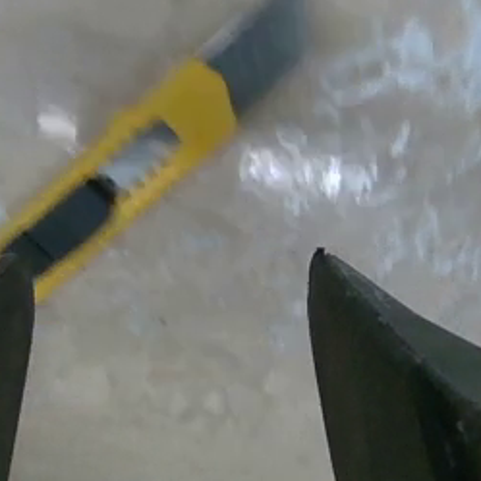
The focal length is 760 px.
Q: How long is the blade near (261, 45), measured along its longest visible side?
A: 27 mm
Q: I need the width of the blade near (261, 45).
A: 18 mm
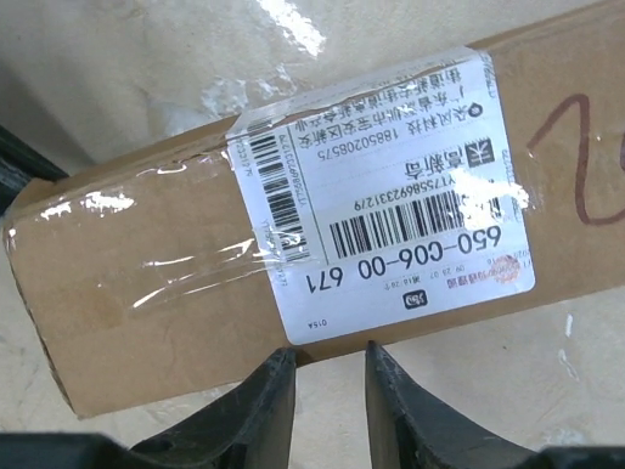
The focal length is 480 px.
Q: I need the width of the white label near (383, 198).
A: 72 mm
